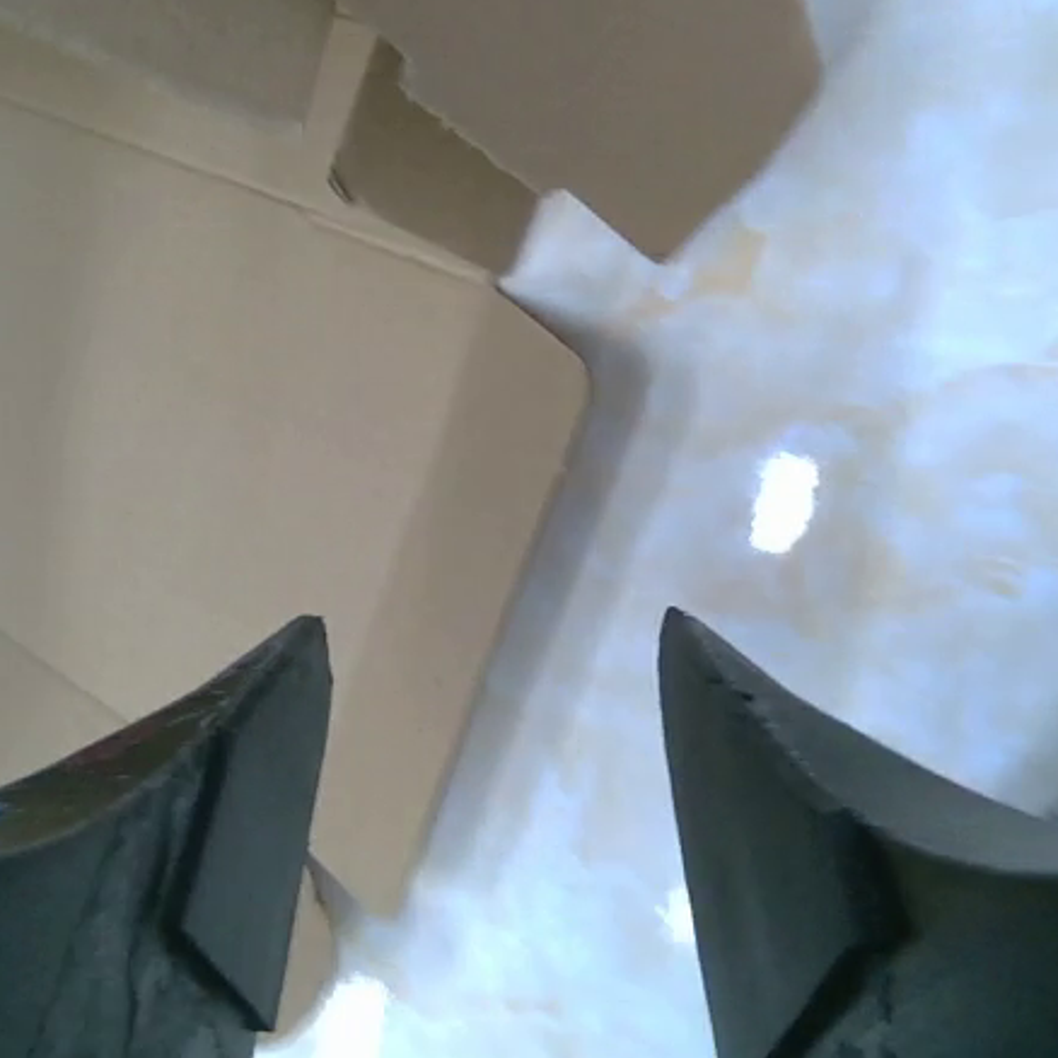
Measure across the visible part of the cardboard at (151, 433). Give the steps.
Real span ≈ 18.2 cm
Opposite edges: (57, 670), (248, 192)
Span in pixels = √((248 - 57)² + (670 - 192)²) = 515 px
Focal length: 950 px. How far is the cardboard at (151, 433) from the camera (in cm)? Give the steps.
Depth = focal length · real span / span in pixels = 950 · 18.2 / 515 = 33.6 cm
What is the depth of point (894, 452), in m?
0.221
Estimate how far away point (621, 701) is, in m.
0.250
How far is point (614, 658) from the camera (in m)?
0.251
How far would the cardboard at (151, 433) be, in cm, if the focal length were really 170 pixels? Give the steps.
Depth = focal length · real span / span in pixels = 170 · 18.2 / 515 = 6.0 cm
